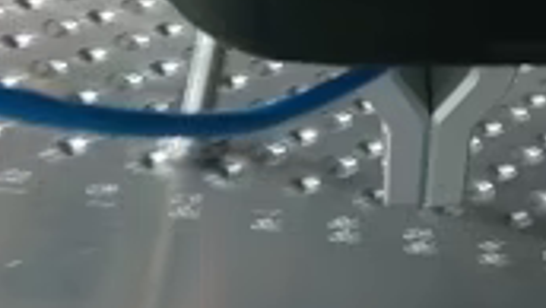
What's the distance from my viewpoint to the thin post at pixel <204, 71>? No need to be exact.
roughly 237 millimeters
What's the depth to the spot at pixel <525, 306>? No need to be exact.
roughly 235 millimeters
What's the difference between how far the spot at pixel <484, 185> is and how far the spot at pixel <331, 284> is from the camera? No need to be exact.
roughly 42 millimeters
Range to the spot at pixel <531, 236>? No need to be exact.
roughly 256 millimeters
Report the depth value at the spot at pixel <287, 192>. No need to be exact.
roughly 248 millimeters
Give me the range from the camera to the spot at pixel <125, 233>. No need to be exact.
roughly 225 millimeters
